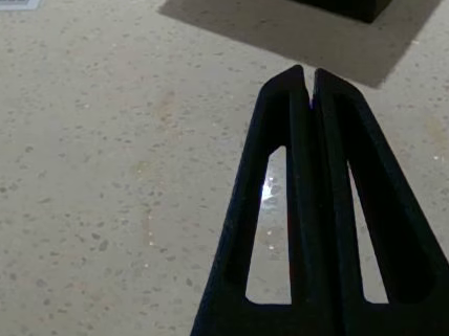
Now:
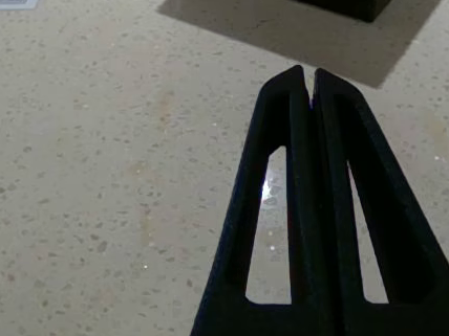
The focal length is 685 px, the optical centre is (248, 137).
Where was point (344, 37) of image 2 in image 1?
[344, 37]
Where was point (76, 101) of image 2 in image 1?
[77, 101]
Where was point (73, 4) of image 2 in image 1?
[75, 5]
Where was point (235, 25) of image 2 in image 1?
[236, 26]
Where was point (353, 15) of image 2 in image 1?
[353, 16]
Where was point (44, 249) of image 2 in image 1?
[46, 248]
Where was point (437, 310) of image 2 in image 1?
on the gripper
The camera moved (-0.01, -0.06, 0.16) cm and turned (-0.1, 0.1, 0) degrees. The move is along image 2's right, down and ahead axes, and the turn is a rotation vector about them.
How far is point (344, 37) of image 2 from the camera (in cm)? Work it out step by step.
Same point in image 1: (344, 37)
Lens distortion: small
Without the rotation = (344, 37) rotated by (0.1, -0.1, 0) degrees = (343, 36)
Disparity in x = 343 - 344 = -1 px, too small to triangulate
Depth ≈ 40.1 cm
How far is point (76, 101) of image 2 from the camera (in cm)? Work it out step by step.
Same point in image 1: (77, 101)
Lens distortion: small
Without the rotation = (77, 101) rotated by (0.1, -0.1, 0) degrees = (76, 100)
Disparity in y = 100 - 101 = -1 px, too small to triangulate
Depth ≈ 36.2 cm
